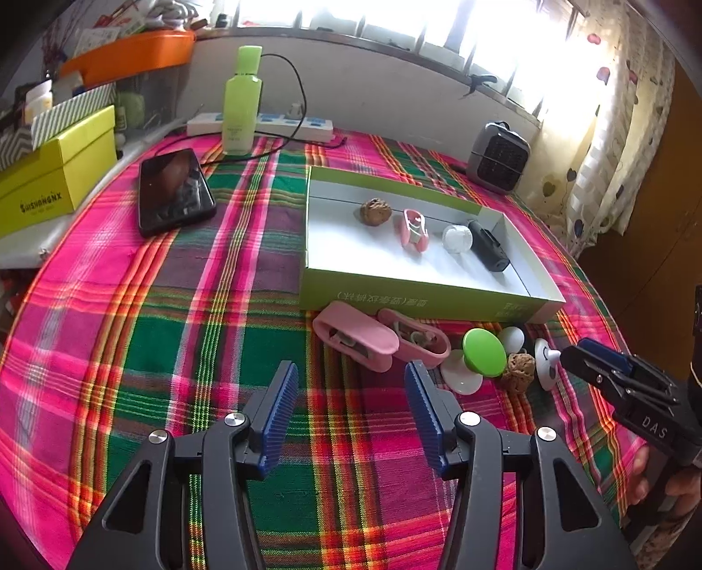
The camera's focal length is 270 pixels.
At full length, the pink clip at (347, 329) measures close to 4.5 centimetres.
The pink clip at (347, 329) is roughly 2.5 centimetres across.
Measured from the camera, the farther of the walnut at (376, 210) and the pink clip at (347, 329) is the walnut.
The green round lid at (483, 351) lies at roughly 14.4 centimetres from the camera.
